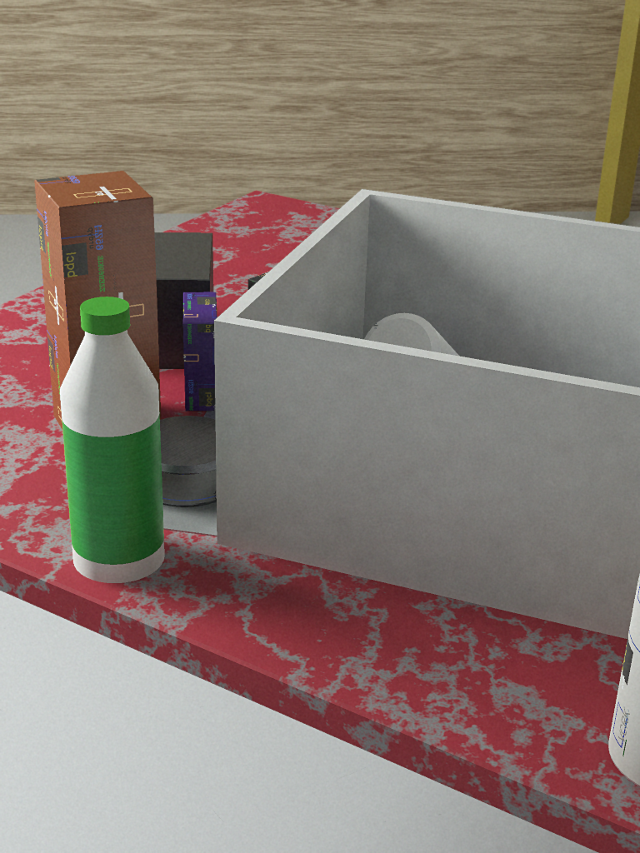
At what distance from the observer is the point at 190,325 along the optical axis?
1006mm

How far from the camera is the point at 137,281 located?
3.059 feet

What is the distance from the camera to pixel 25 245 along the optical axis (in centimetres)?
336.4

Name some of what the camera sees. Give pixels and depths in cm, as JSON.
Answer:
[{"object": "bottle", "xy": [112, 450], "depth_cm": 78.0}]

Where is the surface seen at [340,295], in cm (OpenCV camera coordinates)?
(1.6, -10.6, 100.5)

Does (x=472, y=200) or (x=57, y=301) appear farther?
(x=472, y=200)

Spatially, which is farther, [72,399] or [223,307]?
[223,307]

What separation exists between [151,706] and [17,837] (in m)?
0.280

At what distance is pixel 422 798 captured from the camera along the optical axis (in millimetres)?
1617

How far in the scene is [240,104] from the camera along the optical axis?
11.479ft

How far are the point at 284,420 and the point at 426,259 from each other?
0.290 m

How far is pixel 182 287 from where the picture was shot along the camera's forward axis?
1.080 metres

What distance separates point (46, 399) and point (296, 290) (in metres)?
0.278

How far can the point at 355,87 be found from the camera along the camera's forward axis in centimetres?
350.8

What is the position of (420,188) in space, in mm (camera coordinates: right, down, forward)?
(296, -701, 3669)

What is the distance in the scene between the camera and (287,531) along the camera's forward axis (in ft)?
2.777

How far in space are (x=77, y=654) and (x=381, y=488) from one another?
116.2 cm

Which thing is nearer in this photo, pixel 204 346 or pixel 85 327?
pixel 85 327
